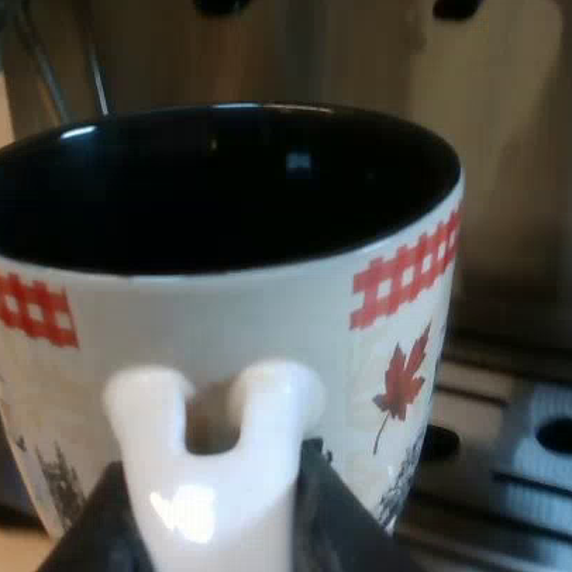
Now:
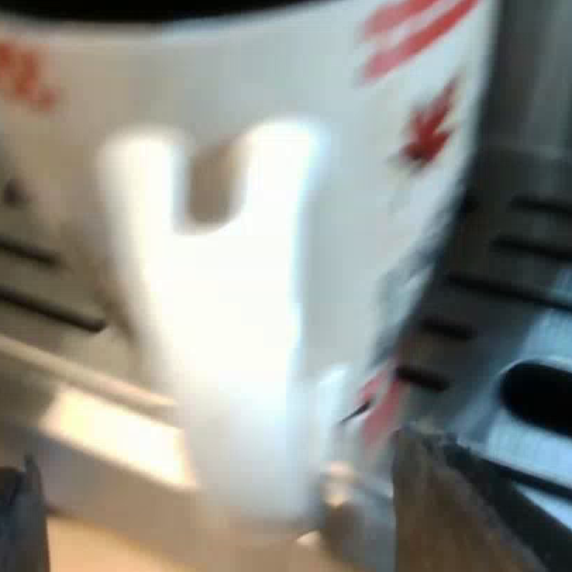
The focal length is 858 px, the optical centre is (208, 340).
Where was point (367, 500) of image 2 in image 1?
hidden
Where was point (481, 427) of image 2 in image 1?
hidden
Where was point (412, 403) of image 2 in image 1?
hidden
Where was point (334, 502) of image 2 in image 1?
hidden
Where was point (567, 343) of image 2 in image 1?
hidden
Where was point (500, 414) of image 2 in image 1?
hidden
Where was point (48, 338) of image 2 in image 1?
hidden
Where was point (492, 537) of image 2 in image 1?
on the gripper
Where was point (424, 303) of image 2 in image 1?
hidden
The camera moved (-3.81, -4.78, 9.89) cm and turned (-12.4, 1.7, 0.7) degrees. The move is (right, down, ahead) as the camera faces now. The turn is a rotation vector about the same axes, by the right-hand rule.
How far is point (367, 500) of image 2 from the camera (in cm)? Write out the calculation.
Match in image 1: hidden, so can't triangulate
Depth ≈ 16.6 cm
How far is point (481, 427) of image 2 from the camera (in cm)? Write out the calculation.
Match in image 1: hidden, so can't triangulate
Depth ≈ 17.4 cm
